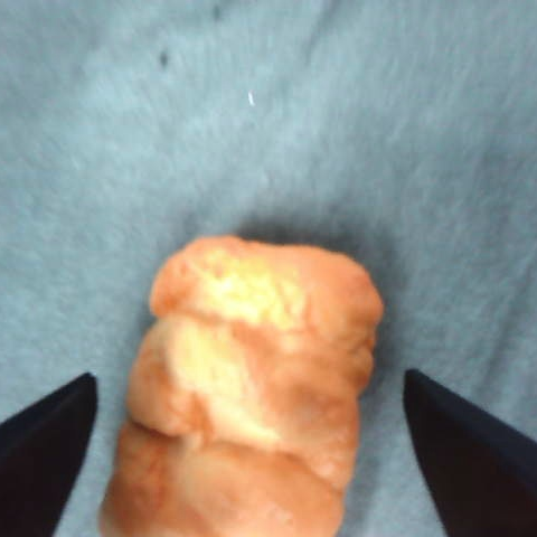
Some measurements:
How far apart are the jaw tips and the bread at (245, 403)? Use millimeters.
19
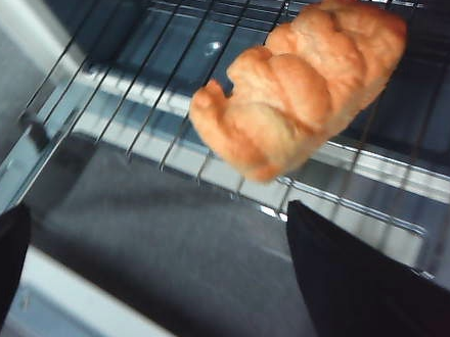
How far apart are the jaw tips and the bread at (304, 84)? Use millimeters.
103
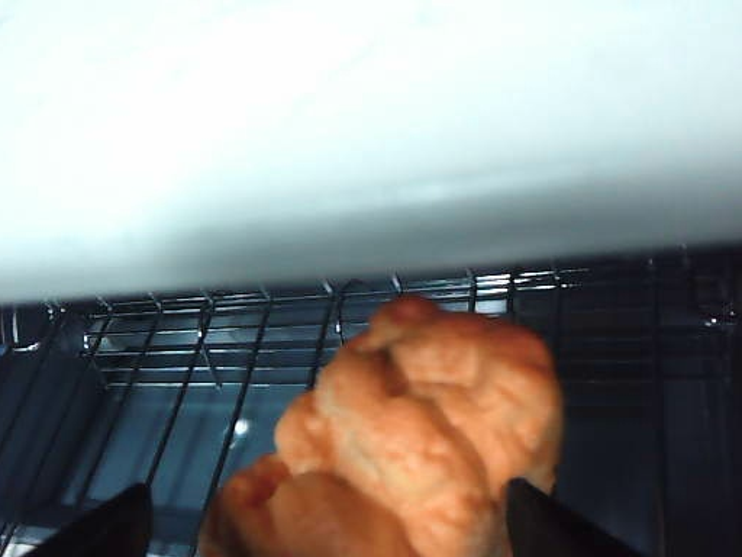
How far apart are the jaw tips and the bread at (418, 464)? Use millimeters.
22
